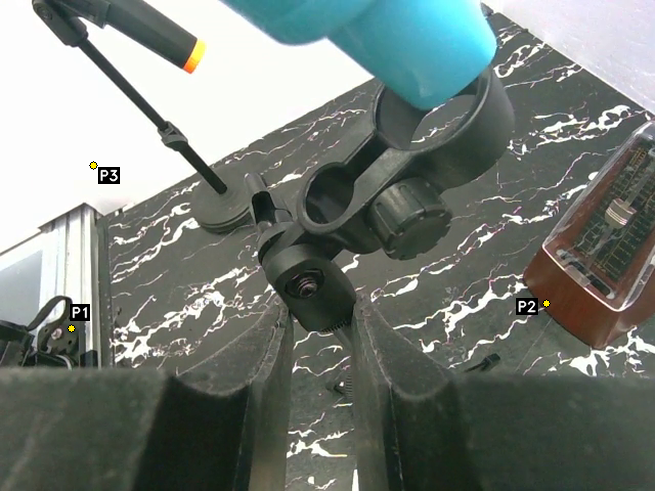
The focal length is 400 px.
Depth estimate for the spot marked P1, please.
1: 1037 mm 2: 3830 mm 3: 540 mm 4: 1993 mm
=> 3
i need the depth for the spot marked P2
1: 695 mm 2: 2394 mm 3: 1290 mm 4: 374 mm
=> 4
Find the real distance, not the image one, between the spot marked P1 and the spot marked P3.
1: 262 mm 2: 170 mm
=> 1
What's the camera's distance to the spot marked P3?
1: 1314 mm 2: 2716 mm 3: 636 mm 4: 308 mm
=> 3
